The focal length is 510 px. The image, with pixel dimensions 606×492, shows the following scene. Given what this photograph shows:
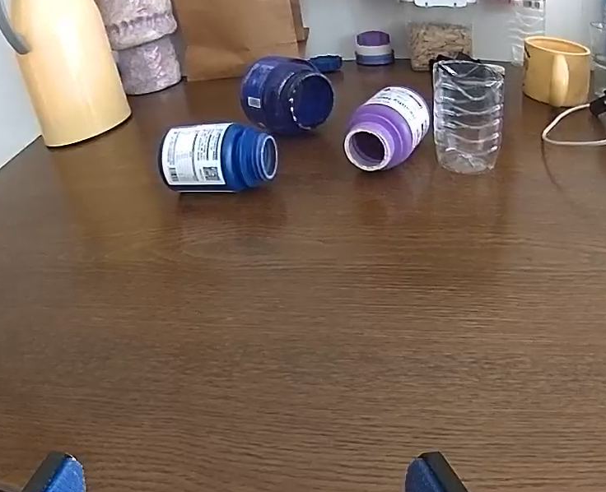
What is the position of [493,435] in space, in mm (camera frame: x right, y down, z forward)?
(98, 92, 230)

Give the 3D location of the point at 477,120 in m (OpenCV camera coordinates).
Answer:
(0.152, -0.112, 0.414)

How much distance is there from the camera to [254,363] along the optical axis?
0.948 ft

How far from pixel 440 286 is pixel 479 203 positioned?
0.117 meters

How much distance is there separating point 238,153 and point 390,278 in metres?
0.174

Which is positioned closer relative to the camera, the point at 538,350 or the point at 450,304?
the point at 538,350

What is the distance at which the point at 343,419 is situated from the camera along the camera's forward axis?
0.250 meters

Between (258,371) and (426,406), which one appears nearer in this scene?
(426,406)

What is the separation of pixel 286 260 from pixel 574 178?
290mm

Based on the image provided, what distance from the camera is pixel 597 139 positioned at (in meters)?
0.505

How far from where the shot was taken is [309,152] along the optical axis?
1.702 ft

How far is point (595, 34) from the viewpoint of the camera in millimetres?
615

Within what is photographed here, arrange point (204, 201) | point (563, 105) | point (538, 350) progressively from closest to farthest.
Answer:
point (538, 350) → point (204, 201) → point (563, 105)

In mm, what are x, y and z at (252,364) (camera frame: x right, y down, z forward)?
(-29, 69, 288)

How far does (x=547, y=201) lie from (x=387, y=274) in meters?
0.175

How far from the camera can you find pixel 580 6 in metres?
0.691

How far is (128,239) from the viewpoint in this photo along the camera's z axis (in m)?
0.425

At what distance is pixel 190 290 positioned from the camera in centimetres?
35.3

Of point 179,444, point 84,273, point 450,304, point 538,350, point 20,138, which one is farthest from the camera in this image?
point 20,138

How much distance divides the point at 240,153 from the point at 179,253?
10.1cm

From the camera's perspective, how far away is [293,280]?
1.147 ft

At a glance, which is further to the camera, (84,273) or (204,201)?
(204,201)

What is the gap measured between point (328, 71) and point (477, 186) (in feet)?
1.385
